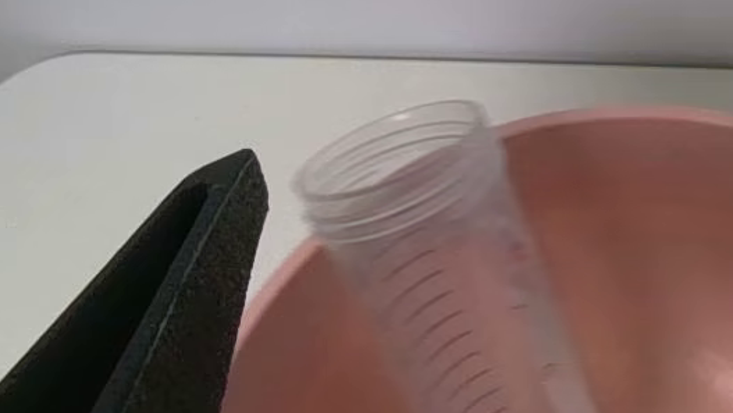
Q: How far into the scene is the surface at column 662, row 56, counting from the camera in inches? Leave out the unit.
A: 9.6
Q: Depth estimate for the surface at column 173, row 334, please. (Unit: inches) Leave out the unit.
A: 3.8
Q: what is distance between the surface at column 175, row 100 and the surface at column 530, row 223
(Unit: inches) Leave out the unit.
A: 4.8
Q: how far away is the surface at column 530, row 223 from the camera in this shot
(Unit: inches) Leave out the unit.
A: 6.8
